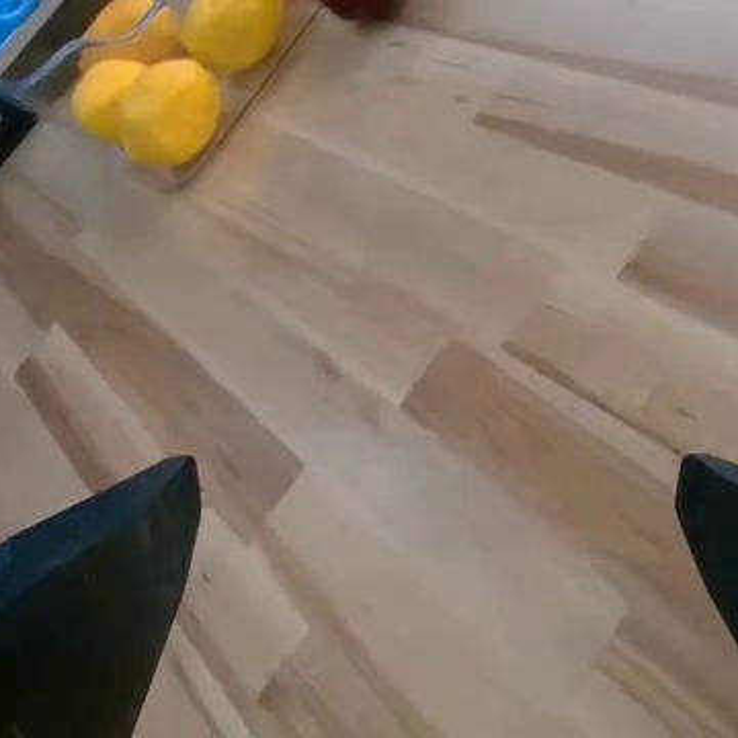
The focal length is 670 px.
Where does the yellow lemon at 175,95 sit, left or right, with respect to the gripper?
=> left
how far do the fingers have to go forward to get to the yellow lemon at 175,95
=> 0.333 m
